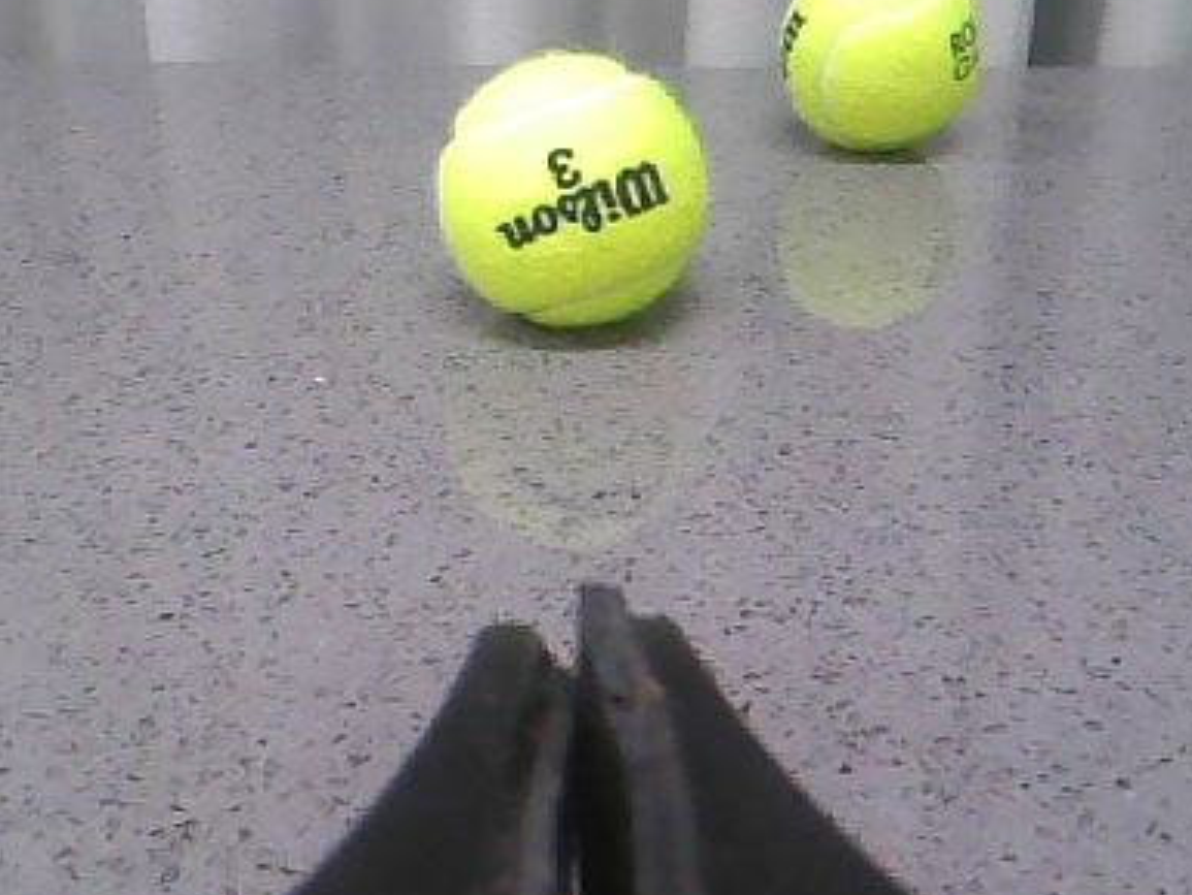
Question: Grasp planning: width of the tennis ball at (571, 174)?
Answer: 2.6 in

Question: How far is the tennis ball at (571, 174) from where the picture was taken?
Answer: 14.2 in

